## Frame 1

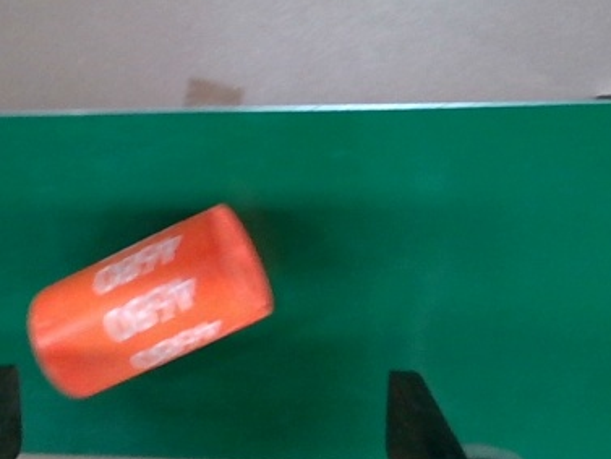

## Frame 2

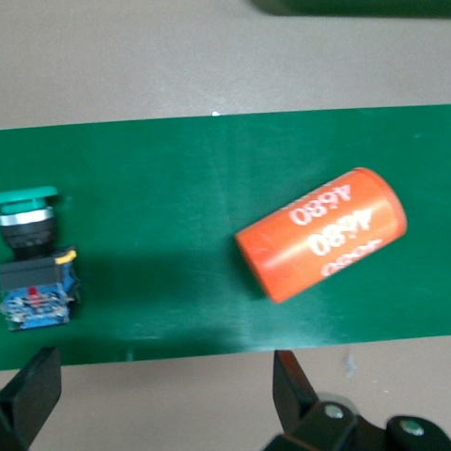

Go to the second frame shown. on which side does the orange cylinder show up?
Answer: Right.
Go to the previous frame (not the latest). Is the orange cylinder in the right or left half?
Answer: Left.
